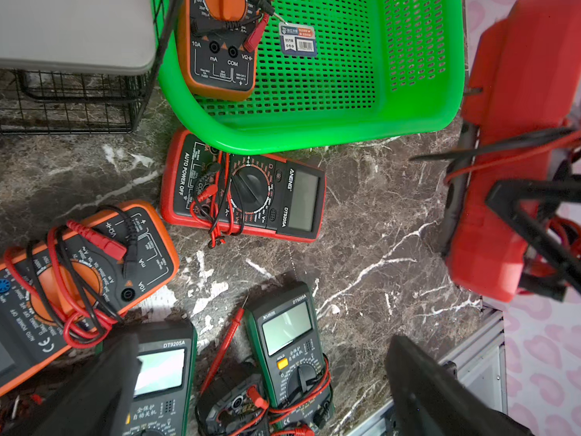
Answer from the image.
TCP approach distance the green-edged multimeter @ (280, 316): 0.150 m
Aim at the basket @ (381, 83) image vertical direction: up
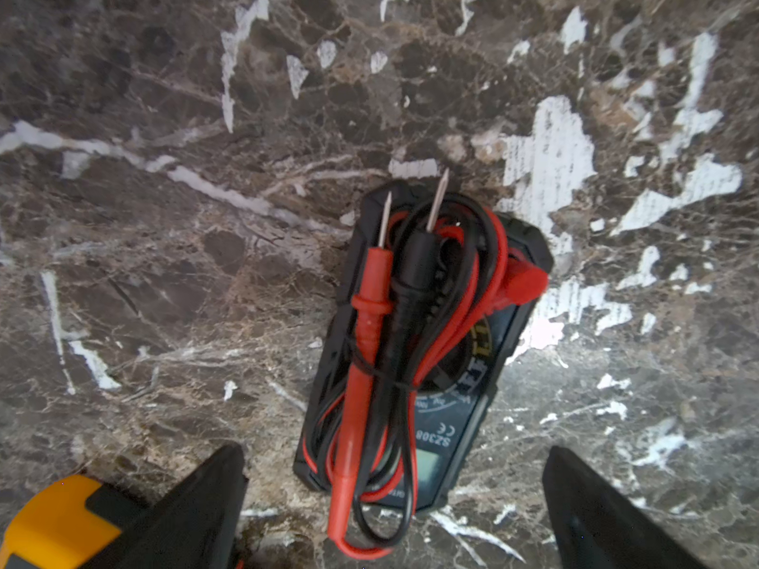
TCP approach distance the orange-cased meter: 0.021 m
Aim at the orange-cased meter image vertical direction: down
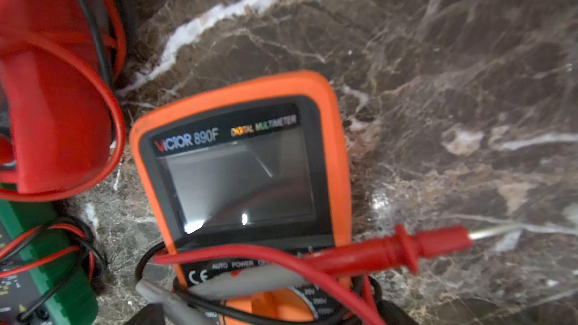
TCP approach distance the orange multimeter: 0.019 m
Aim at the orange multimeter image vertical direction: up
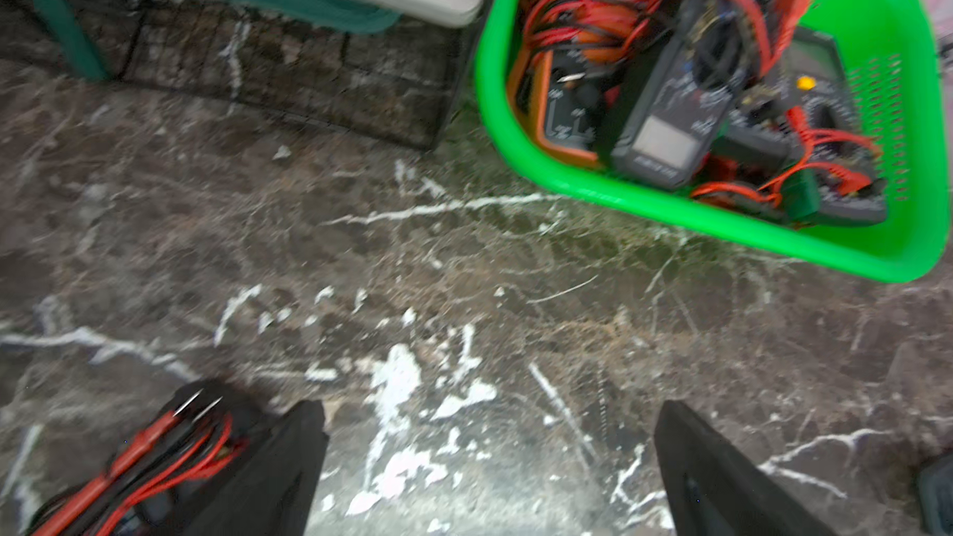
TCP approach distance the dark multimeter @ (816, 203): 0.167 m
